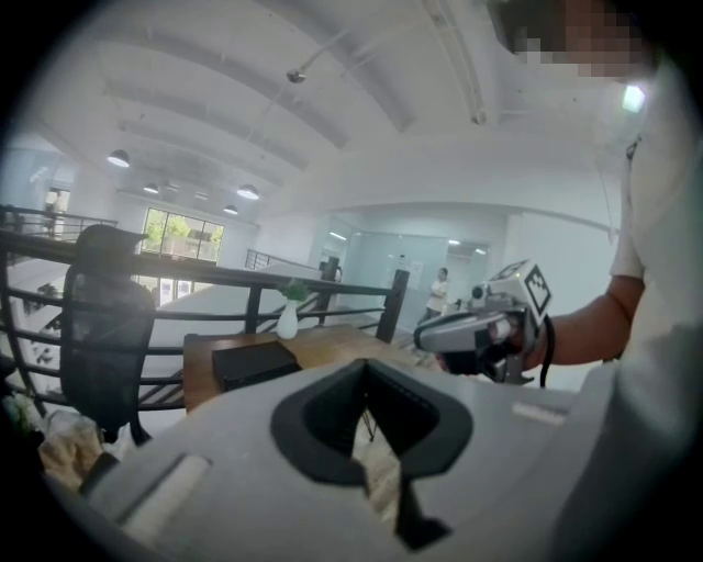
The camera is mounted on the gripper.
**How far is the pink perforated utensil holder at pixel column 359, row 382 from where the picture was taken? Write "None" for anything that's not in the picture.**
None

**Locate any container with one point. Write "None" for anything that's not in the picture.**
column 250, row 361

